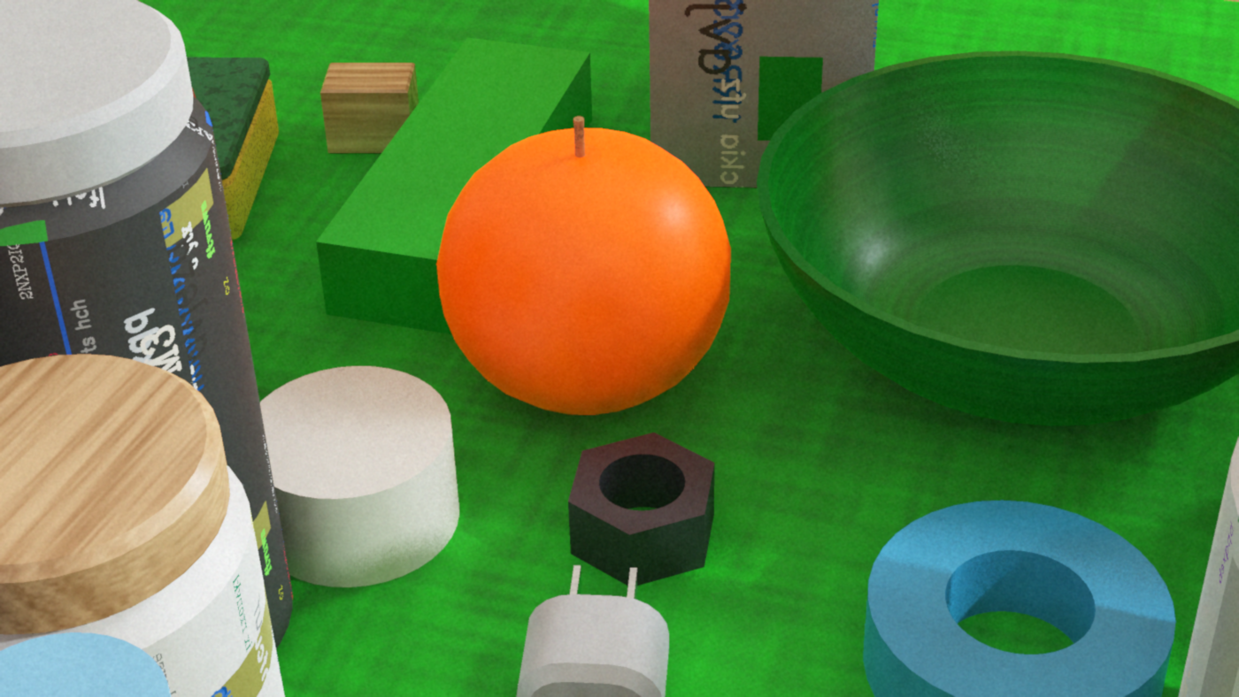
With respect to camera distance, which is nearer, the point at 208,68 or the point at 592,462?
the point at 592,462

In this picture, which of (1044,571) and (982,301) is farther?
(982,301)

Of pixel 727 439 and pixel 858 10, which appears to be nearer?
pixel 727 439

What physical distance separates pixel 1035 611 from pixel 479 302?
150 mm

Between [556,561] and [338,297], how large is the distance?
0.389 ft

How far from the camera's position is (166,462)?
1.026 ft

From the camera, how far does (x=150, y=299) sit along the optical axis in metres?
0.353

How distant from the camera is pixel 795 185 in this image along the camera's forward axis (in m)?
0.520

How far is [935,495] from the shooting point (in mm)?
471

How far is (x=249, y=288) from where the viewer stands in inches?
21.59

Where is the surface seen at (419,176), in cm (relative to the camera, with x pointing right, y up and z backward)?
(-5.7, 4.9, -54.8)

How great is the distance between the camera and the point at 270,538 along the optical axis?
41.4 cm

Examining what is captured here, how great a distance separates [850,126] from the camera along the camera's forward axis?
0.540 metres

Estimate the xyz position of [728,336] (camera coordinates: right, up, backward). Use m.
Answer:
(0.030, 0.003, -0.525)

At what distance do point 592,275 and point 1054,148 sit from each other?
0.557 feet

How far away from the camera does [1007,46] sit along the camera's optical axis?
25.74 inches

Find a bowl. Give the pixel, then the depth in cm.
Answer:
(1018,231), 55.0 cm

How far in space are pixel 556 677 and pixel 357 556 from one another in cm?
7.1
